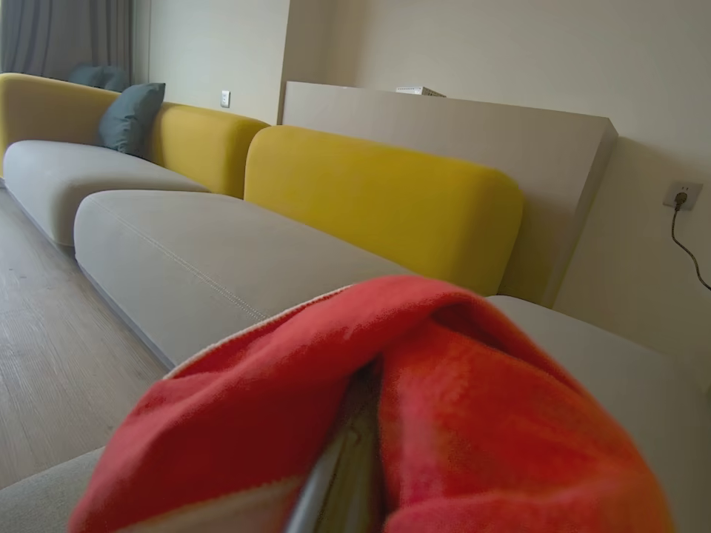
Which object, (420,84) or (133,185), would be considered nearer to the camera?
(133,185)

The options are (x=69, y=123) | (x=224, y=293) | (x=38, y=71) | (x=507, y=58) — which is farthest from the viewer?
(x=38, y=71)

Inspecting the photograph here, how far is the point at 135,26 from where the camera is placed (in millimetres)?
2719

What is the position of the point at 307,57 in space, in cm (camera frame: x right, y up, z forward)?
(-23.3, 103.1, 183.4)

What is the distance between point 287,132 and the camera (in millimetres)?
1362

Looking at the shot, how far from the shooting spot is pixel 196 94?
7.516ft

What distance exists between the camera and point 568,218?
99.9 cm

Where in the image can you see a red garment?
(459, 414)

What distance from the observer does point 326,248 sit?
931mm

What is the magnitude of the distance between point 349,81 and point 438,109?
84.2cm

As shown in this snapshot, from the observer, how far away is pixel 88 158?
63.57 inches

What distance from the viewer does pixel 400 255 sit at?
1.05 metres

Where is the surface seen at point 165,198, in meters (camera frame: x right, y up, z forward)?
(-0.569, 0.206, 1.172)

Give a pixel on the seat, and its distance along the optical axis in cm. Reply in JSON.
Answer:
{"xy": [222, 260], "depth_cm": 78.0}

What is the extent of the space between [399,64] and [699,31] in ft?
3.74

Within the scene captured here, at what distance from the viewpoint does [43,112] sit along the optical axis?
1.98m

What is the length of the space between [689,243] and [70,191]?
79.95 inches

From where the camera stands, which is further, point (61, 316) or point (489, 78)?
point (489, 78)

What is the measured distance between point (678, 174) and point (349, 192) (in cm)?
106.5
